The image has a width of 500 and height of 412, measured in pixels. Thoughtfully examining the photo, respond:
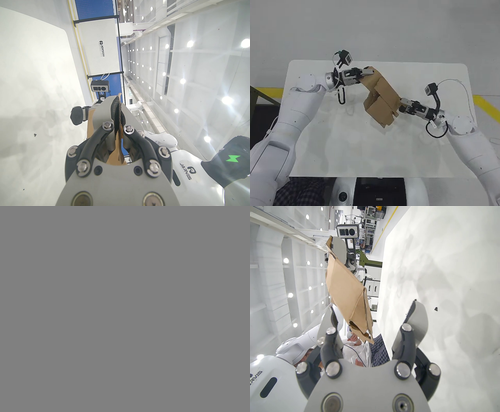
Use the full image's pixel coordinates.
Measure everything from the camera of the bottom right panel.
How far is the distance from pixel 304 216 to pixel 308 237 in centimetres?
108.2

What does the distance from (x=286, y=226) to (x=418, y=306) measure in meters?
5.046

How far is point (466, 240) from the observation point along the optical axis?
0.395ft

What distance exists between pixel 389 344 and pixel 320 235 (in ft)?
18.656

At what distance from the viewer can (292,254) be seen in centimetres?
374.7

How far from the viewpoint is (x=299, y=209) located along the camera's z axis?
3.448 metres

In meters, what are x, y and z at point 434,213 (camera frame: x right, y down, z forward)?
(0.130, -0.190, 0.179)

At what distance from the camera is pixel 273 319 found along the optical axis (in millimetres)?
3338

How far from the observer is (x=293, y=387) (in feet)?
0.941

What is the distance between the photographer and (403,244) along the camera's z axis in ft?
1.063

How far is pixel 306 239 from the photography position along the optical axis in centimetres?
380.6

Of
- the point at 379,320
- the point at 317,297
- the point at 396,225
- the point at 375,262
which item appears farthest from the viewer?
the point at 317,297

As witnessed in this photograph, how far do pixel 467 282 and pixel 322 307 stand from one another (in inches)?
279.61

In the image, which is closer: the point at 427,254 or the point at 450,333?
the point at 450,333

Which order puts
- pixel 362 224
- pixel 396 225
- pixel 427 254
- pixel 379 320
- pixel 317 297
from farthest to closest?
pixel 317 297 > pixel 362 224 > pixel 379 320 > pixel 396 225 > pixel 427 254

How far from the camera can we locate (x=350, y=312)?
0.156 metres

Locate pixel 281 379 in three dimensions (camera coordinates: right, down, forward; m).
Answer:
(-0.334, 0.279, 0.286)

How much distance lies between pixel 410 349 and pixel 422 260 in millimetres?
230

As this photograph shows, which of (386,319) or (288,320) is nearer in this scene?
(386,319)

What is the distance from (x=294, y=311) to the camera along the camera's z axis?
166.55 inches

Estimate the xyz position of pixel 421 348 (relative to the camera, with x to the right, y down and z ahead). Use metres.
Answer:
(0.111, 0.106, 0.211)

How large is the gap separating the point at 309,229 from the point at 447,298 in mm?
5764
